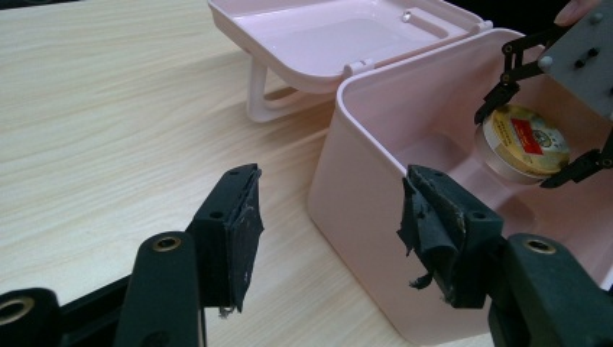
Report the depth value at the box wall at [369, 226]. Use cm. No need to be exact. 20 cm
If I'm looking through this camera, how far away is point [175, 200]? Use cm. No need to be exact. 26 cm
Depth of the tin at [524, 142] from the viewer? Use cm. No need to be exact. 25 cm
What's the distance to point [101, 204] from the camera position? Use cm. No need to be exact. 25 cm
the depth at point [81, 158]? Use cm. No need to be exact. 27 cm
Give me the depth of point [414, 260]. Use cm. No need to be exact. 18 cm
Please identify which of point [220, 33] and point [35, 138] is nearest the camera. point [35, 138]
